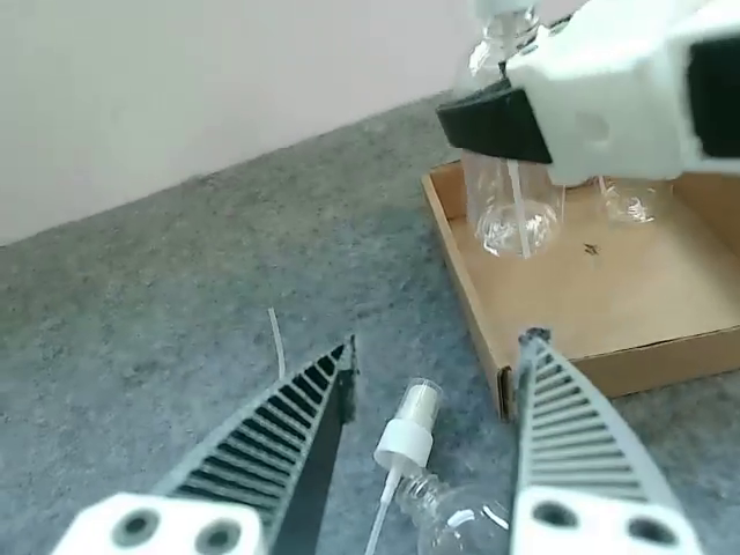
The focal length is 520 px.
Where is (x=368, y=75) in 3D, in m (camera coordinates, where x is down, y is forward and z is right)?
(-0.171, 0.448, -0.001)

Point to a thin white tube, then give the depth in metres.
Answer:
[278,342], 0.302 metres

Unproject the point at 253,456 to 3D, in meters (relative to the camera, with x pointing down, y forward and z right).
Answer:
(0.032, 0.094, -0.021)

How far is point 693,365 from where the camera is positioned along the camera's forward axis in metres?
0.223

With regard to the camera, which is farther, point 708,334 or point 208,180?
point 208,180

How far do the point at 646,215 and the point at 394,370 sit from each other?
0.577ft

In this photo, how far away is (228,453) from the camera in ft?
0.306

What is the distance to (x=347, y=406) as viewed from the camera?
4.93 inches

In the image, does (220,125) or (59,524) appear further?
(220,125)

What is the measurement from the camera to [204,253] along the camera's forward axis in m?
0.375

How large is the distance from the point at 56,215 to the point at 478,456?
39.9 cm

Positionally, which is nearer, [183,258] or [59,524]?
[59,524]

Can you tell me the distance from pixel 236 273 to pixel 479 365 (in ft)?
0.581

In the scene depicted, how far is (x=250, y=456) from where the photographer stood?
9.4cm

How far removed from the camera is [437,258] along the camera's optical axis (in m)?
0.324

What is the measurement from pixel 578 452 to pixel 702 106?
2.84 inches

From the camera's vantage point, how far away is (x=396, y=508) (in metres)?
0.224

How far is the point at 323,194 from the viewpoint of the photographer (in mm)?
395
